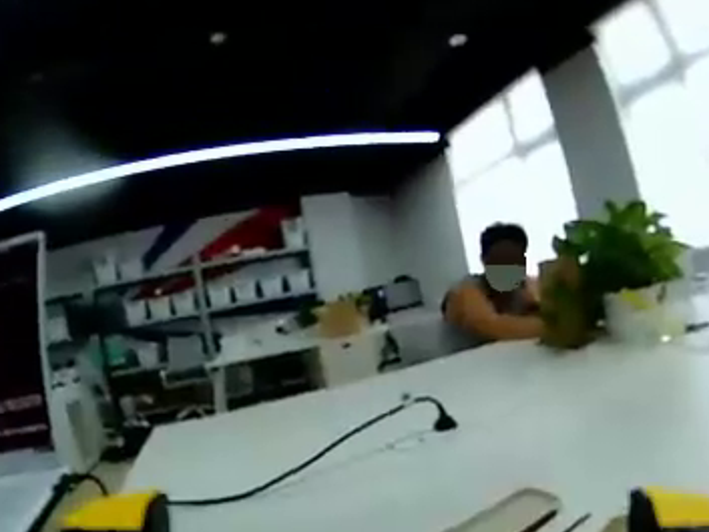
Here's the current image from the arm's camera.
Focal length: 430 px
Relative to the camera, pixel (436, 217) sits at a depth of 4.70 meters.
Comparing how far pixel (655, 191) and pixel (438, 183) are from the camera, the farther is pixel (438, 183).
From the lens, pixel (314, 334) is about 3.08 meters away.
